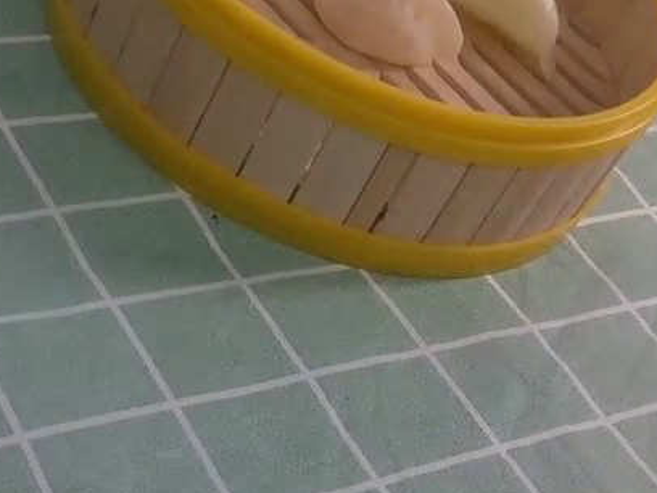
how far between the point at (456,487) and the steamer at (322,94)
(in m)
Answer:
about 0.121m
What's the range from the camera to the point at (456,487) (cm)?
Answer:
about 42.2cm
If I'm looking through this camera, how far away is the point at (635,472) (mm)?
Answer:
about 461mm
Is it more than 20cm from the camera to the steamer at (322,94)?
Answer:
yes
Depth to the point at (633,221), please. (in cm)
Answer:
about 56.3cm
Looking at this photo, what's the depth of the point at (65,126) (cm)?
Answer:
about 45.9cm
